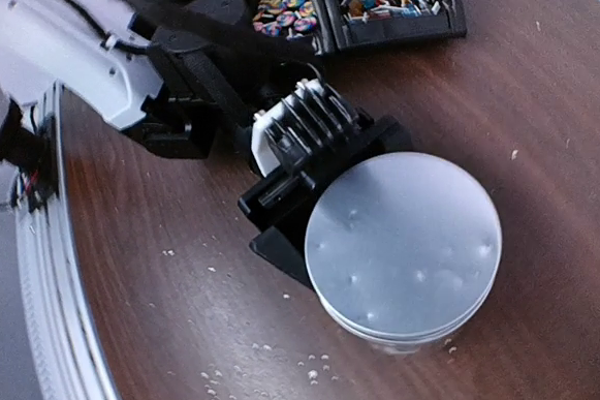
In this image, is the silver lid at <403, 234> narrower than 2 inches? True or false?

false

